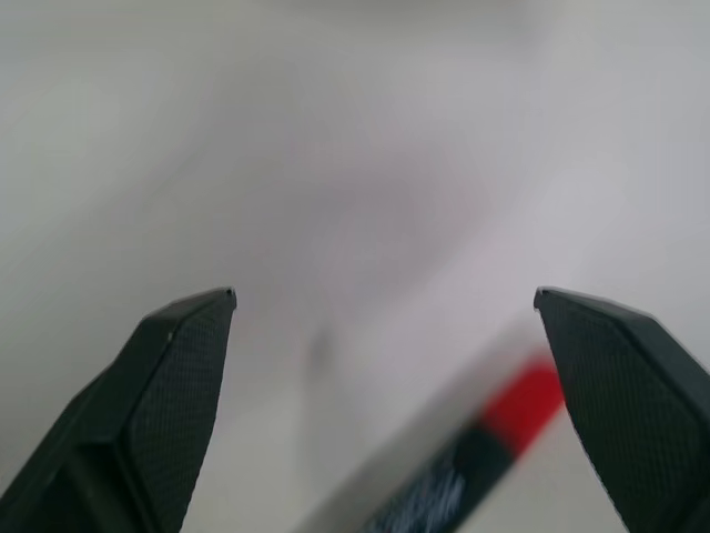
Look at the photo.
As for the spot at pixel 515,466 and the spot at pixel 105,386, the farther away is the spot at pixel 515,466.
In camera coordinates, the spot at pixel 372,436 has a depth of 12.7 centimetres.
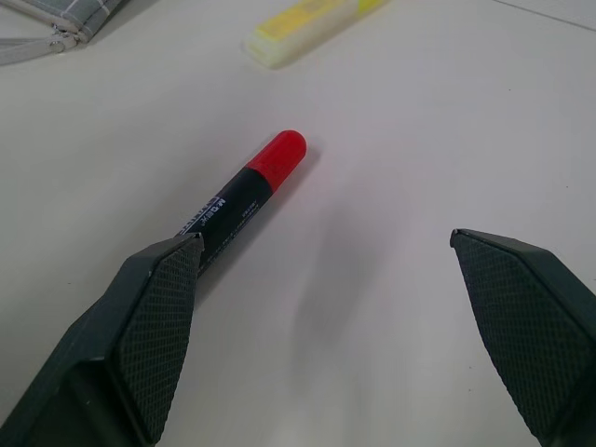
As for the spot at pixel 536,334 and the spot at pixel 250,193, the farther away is the spot at pixel 250,193.
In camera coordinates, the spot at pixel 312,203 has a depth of 16.9 centimetres.
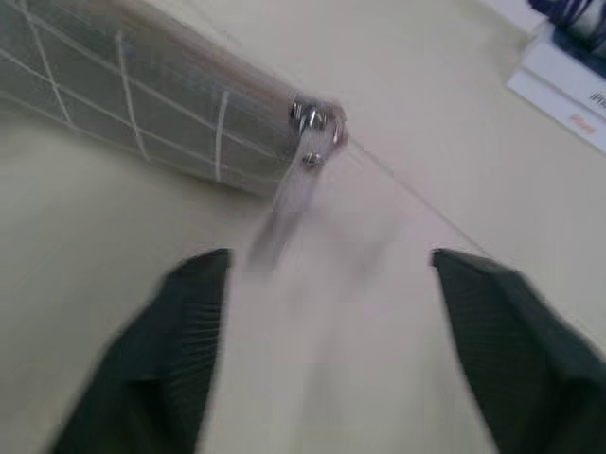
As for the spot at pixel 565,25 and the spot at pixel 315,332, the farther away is the spot at pixel 565,25.
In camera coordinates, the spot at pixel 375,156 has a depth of 29.1 centimetres.
